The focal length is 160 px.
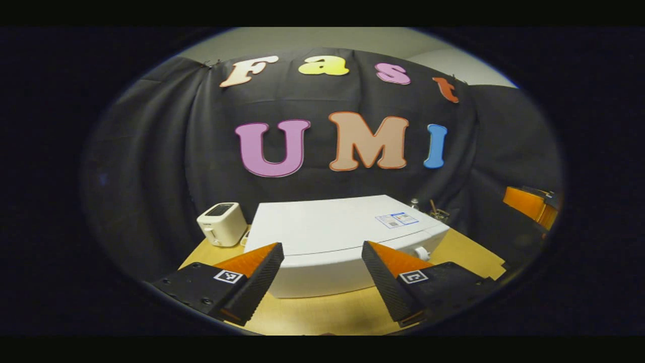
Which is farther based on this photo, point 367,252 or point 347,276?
point 347,276

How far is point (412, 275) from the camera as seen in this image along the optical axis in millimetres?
71

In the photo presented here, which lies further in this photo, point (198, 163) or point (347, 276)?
point (198, 163)

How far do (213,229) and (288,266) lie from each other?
388 mm

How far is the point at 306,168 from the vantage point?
0.617m

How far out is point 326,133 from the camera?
0.585m

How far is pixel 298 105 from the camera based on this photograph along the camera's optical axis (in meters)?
0.552

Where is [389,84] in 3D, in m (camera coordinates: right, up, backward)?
(0.299, 0.497, -0.541)

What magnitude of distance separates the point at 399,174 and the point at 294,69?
683 mm

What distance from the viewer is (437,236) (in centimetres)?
24.7

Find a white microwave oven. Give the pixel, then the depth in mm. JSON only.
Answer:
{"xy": [342, 242], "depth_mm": 249}

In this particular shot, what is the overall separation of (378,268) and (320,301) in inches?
10.69

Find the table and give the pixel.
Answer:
(347, 315)

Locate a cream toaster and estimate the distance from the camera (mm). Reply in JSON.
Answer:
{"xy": [221, 224], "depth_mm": 448}

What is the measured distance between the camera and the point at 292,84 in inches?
20.67

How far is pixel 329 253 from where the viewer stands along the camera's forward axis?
21.9 centimetres

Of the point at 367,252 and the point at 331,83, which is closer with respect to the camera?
the point at 367,252

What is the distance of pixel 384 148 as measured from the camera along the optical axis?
61.5 cm

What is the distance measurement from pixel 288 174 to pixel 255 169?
5.59 inches

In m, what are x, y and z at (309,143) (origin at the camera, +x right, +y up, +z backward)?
(-0.048, 0.171, -0.593)
